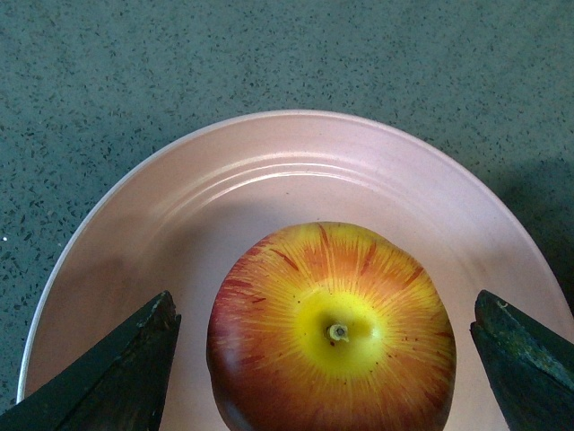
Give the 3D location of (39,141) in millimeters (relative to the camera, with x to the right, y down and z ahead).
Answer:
(-116, -37, 166)

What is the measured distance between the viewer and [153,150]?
0.173 metres

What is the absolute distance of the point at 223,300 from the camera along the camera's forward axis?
0.090 m

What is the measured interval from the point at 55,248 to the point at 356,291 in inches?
5.03

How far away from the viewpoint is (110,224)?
13.0cm

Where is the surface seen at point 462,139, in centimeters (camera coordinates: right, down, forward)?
(10.1, -4.7, 20.4)

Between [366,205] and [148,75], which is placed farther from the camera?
[148,75]

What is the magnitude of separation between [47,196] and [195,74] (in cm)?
9.7

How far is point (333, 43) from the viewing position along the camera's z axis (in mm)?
223

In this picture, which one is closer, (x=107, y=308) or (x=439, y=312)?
(x=439, y=312)

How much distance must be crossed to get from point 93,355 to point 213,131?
9.9 centimetres

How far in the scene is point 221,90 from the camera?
0.636 feet

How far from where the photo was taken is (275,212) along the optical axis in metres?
0.163

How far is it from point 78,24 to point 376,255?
0.701 feet

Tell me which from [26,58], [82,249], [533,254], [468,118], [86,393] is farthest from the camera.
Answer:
[468,118]

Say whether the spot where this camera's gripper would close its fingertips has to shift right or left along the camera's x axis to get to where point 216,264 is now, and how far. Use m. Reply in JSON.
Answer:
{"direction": "left", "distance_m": 0.038}

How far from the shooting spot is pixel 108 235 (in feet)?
0.425

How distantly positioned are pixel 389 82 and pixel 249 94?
0.086m

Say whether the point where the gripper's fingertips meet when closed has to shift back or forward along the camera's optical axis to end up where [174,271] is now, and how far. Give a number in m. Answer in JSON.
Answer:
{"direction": "forward", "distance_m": 0.041}

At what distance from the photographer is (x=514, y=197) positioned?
19.2 cm

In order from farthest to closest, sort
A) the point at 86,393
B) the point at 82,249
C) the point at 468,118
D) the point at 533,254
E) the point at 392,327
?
the point at 468,118
the point at 533,254
the point at 82,249
the point at 392,327
the point at 86,393

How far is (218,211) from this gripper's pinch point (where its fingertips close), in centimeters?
7.0

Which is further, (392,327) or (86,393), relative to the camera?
(392,327)

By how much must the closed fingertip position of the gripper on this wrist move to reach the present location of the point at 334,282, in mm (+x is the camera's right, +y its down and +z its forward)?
(3, -6, -14)

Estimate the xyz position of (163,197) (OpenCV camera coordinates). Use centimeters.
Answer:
(-4.9, -0.9, 14.2)

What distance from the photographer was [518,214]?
0.188 meters

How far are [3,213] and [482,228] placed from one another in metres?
0.207
